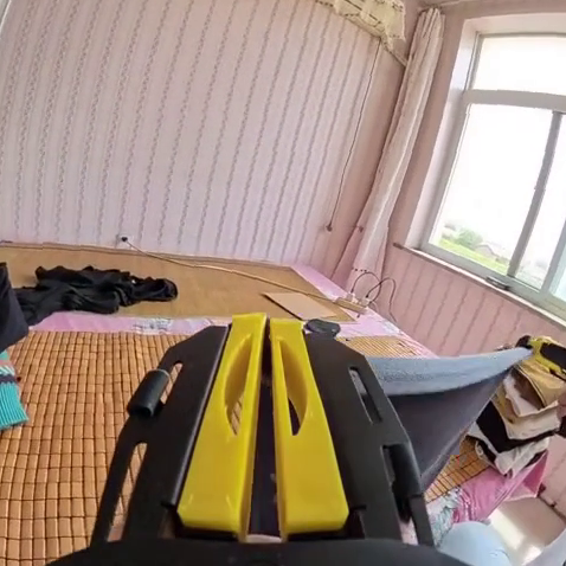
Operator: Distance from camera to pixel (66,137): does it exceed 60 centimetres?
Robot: yep
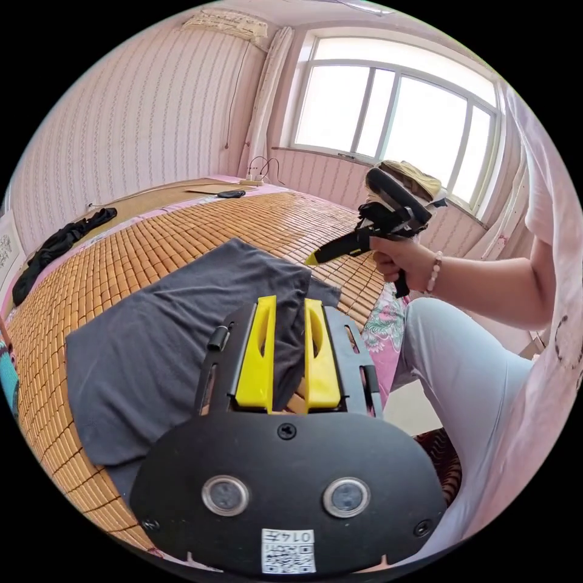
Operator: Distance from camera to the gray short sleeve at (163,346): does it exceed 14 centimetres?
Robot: yep
